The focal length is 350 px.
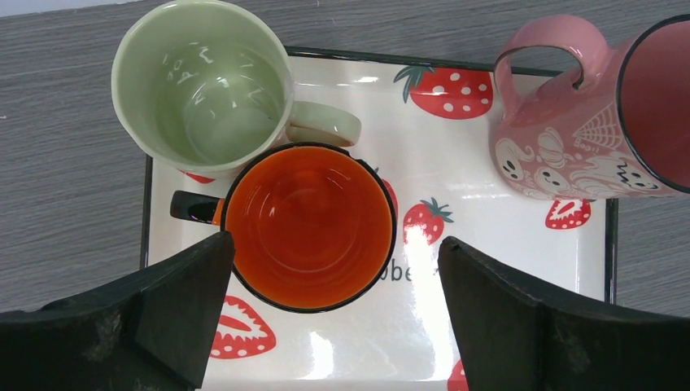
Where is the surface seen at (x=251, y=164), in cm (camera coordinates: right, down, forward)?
(-4.5, -1.8, 17.8)

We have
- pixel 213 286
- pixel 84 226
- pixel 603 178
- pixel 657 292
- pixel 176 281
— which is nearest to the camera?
pixel 176 281

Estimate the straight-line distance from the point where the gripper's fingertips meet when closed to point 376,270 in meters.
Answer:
0.043

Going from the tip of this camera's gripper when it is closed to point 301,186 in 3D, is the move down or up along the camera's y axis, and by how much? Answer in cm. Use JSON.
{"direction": "up", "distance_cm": 2.7}

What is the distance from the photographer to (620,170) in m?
0.173

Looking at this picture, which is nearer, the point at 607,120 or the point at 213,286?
the point at 213,286

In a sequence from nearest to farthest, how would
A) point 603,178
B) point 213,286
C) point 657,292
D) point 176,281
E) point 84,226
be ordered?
point 176,281
point 213,286
point 603,178
point 84,226
point 657,292

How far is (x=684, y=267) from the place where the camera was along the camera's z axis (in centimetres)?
29.6

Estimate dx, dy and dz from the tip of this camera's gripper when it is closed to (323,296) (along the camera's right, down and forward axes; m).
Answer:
(-0.006, 0.033, 0.037)

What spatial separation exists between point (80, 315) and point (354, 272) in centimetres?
15.4

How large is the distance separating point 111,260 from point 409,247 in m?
0.220

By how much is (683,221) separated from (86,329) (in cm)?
41.1

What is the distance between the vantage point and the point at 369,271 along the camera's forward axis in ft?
0.617

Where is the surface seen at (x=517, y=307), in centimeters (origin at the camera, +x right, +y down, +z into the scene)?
(4.2, 2.6, 8.3)

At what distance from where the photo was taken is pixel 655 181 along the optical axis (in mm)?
162

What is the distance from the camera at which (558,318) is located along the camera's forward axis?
0.068 m

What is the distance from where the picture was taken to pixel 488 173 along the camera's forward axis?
278mm

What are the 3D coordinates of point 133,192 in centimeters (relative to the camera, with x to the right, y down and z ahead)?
(-15.1, -0.5, 25.5)

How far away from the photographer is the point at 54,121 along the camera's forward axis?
25.1 cm

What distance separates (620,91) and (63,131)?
0.342 meters

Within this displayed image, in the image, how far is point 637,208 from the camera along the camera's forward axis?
11.54 inches

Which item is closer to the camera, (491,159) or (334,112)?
(334,112)

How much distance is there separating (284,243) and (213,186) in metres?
0.067

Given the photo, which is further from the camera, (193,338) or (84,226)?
(84,226)

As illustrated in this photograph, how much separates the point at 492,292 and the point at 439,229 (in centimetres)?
18.1

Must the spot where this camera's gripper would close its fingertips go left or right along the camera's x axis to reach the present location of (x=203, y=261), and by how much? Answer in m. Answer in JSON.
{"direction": "left", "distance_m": 0.043}

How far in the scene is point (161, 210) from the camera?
24.7cm
